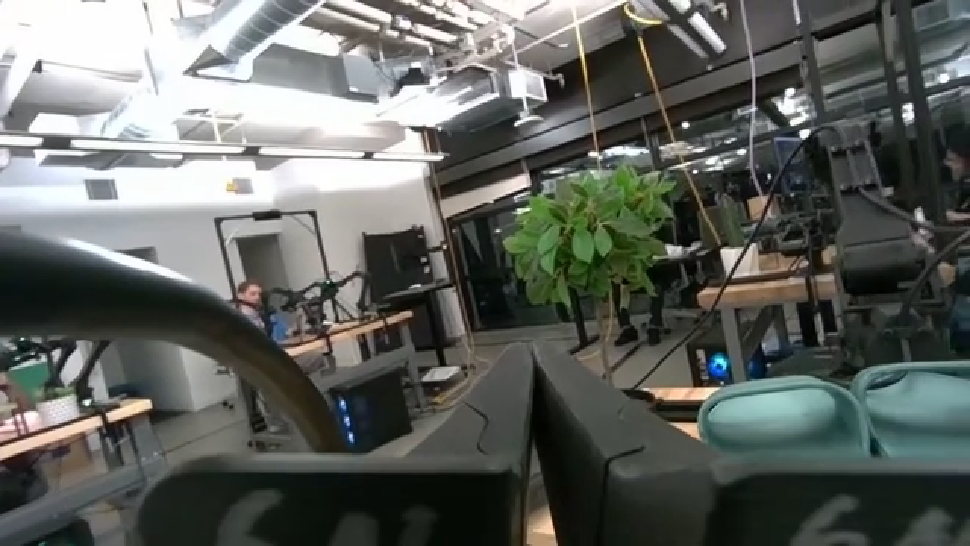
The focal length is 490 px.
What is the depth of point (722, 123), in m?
4.441
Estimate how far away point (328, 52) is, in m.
4.023
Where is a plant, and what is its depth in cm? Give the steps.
Pixel: (584, 247)
Opposite edges: (589, 173), (589, 294)
Apparent span = 294 - 173 = 121 px
True span ≈ 15.1 cm
Depth = focal length · true span / apparent span = 490 · 15.1 / 121 = 61.1 cm
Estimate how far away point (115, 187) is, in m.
4.515
